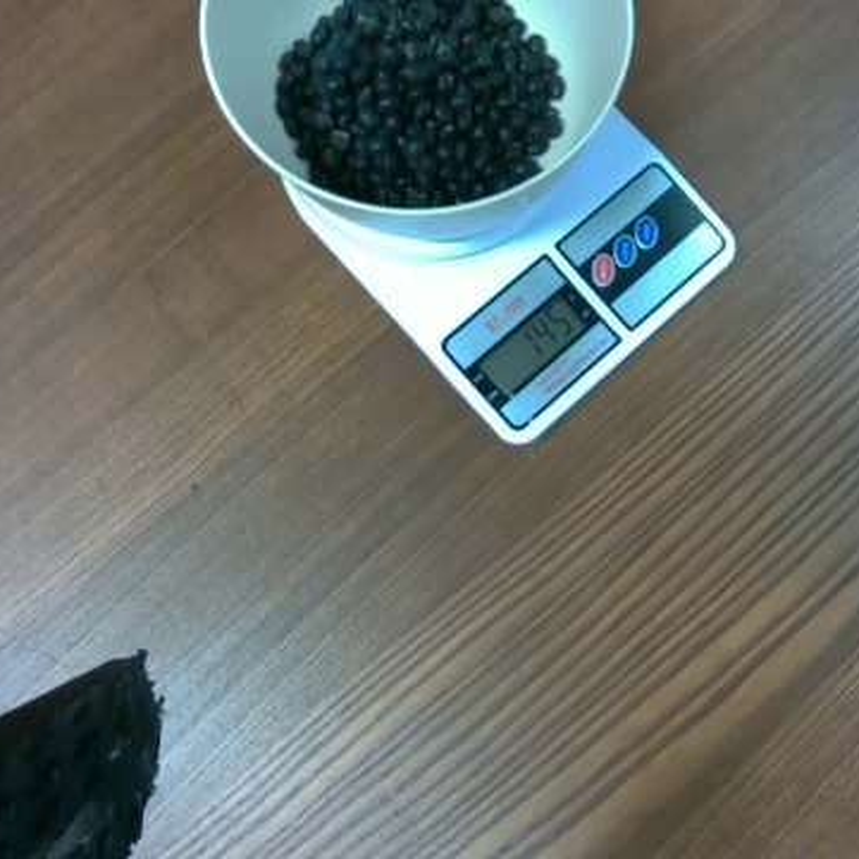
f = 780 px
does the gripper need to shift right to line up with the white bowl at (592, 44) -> Yes.
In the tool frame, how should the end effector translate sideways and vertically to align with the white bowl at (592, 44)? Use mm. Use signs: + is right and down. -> (25, -76)
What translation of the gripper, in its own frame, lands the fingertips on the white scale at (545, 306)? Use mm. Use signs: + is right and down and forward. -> (4, 36, 283)
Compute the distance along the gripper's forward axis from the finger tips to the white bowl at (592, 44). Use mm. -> 305
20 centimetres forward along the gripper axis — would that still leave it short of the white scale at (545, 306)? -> Yes.
